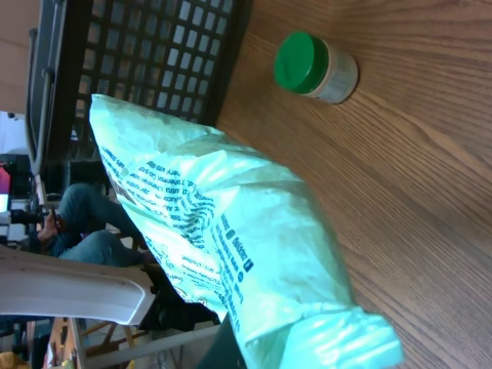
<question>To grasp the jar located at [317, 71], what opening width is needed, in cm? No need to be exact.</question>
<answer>6 centimetres.</answer>
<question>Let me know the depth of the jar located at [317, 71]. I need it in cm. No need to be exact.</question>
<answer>36 centimetres.</answer>
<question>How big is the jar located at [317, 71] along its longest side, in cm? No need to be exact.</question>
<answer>10 centimetres.</answer>
